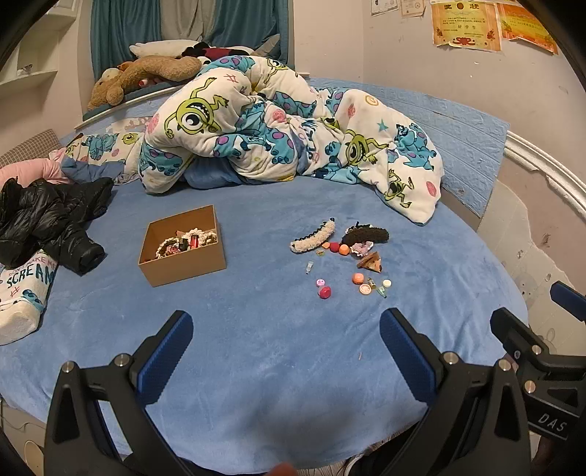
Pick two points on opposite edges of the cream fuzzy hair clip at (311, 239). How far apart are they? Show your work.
Real span ≈ 12.7 cm
Endpoints: (292, 252), (335, 225)
Span in pixels = √((335 - 292)² + (252 - 225)²) = 51 px
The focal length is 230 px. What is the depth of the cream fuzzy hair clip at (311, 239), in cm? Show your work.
Distance = focal length · real span / span in pixels = 230 · 12.7 / 51 = 57.3 cm
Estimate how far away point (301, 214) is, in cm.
66.5
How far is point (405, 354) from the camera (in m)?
0.081
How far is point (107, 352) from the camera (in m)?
0.322
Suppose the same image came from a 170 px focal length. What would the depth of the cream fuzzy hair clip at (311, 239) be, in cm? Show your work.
Distance = focal length · real span / span in pixels = 170 · 12.7 / 51 = 42.3 cm
